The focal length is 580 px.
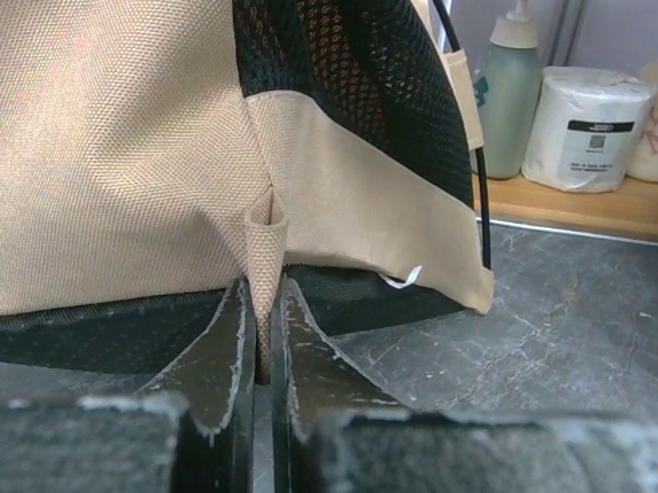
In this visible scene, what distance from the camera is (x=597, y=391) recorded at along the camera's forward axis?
0.428m

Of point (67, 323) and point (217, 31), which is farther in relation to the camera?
point (67, 323)

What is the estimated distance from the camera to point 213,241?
0.152 m

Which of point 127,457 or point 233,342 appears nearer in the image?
point 127,457

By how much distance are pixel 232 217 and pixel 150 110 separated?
0.114 feet

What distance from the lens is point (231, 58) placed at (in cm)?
14.3

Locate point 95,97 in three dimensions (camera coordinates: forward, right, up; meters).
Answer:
(0.142, -0.060, 0.038)

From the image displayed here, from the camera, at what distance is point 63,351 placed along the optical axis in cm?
18.1

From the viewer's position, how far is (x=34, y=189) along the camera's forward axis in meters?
0.151

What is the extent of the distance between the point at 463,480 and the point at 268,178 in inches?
4.79

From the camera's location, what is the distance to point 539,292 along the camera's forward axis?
1.697ft

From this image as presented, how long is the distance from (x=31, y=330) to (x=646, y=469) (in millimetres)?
173

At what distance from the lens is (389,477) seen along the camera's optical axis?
0.032 metres

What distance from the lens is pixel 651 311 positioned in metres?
0.504

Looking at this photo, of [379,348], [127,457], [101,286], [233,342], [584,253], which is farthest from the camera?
[584,253]

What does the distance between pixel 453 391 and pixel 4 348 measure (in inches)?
12.36

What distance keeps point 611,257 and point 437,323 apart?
0.681 ft

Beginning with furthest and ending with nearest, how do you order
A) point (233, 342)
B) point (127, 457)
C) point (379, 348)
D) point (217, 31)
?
point (379, 348) > point (217, 31) > point (233, 342) > point (127, 457)

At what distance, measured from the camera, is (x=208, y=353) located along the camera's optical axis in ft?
0.312

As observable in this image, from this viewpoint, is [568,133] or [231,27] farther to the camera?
[568,133]

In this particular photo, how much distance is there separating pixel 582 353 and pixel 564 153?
0.245m

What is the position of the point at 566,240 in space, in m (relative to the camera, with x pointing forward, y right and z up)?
(0.588, 0.230, 0.007)

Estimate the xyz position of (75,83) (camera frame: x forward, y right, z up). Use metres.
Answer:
(0.143, -0.066, 0.042)
